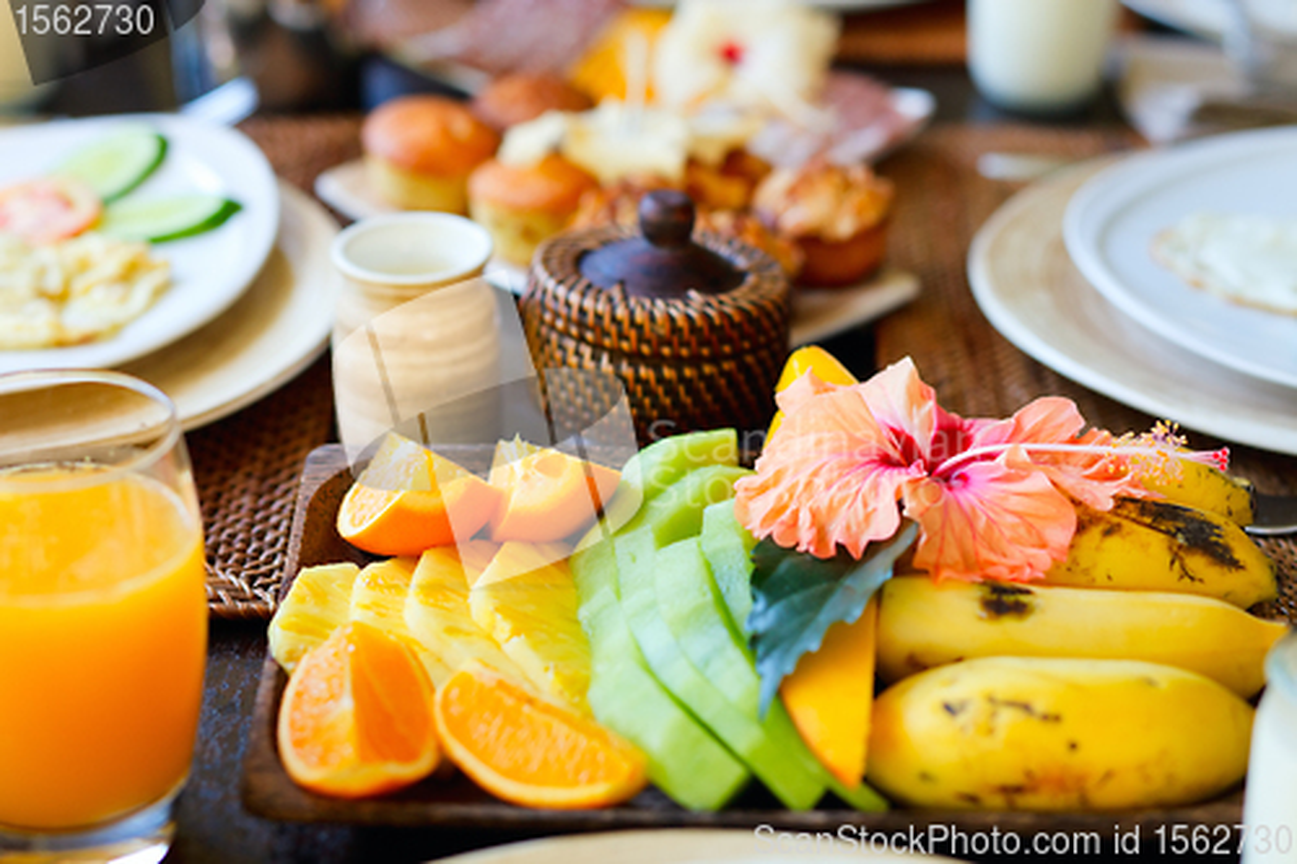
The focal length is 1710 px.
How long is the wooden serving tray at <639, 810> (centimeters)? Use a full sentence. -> In the real world, the longest dimension of the wooden serving tray at <639, 810> is about 33.9 cm.
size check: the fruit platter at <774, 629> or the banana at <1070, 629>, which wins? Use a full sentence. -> Size-wise, of the fruit platter at <774, 629> and the banana at <1070, 629>, the bigger one is the fruit platter.
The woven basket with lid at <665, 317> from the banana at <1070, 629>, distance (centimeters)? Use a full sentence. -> The real-world distance between the woven basket with lid at <665, 317> and the banana at <1070, 629> is approximately 26.8 cm.
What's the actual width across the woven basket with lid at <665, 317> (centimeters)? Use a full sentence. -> To fit around the woven basket with lid at <665, 317>, the fingers should spread 11.5 cm.
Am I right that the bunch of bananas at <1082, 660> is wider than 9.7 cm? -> yes
